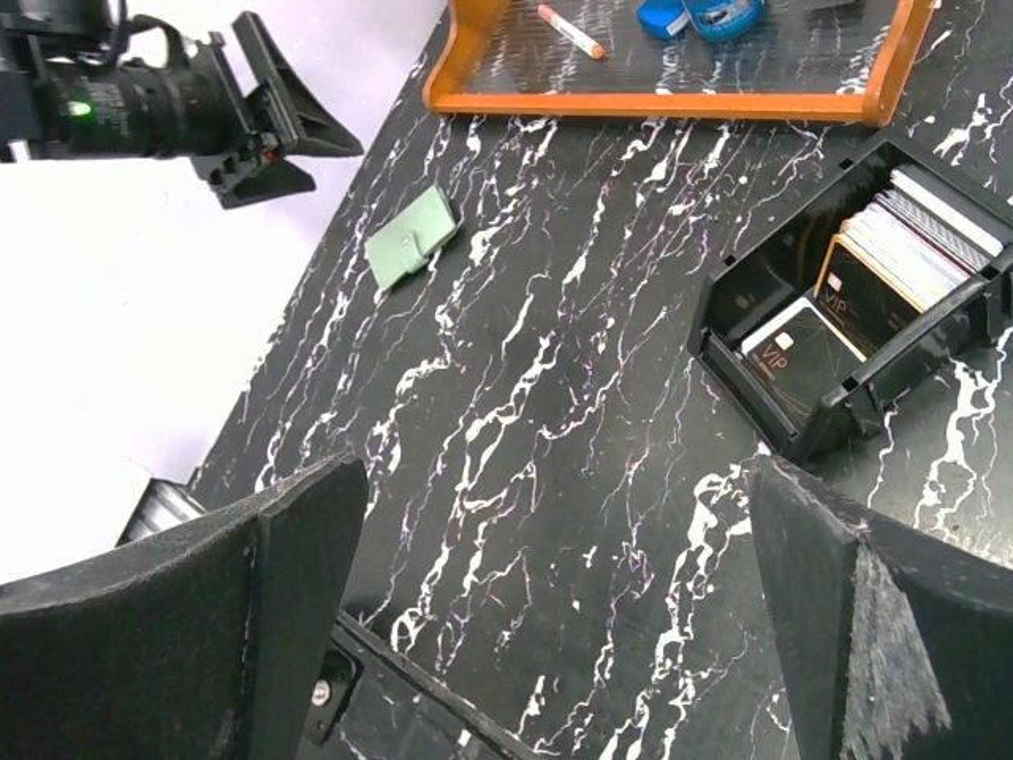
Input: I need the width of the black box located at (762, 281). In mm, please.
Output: 125 mm
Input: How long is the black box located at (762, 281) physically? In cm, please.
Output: 18.0 cm
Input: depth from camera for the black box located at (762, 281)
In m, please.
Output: 0.452 m
